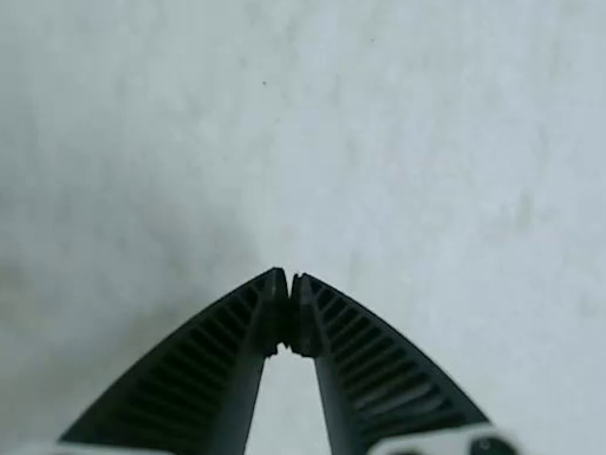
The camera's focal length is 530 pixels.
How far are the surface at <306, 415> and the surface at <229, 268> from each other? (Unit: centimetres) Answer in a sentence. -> The 3D distance between the surface at <306, 415> and the surface at <229, 268> comes to 5.5 centimetres.
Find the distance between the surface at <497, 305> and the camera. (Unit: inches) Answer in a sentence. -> From the viewpoint of this photo, the surface at <497, 305> is 7.6 inches away.
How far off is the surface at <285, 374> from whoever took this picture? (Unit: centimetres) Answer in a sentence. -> Measured from the camera, the surface at <285, 374> is 16.8 centimetres away.
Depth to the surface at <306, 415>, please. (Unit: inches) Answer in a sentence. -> The surface at <306, 415> sits 6.7 inches from the camera.
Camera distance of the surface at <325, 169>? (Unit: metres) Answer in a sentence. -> The estimated depth of the surface at <325, 169> from the camera is 0.166 metres.
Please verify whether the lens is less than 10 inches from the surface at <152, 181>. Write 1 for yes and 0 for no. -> 1
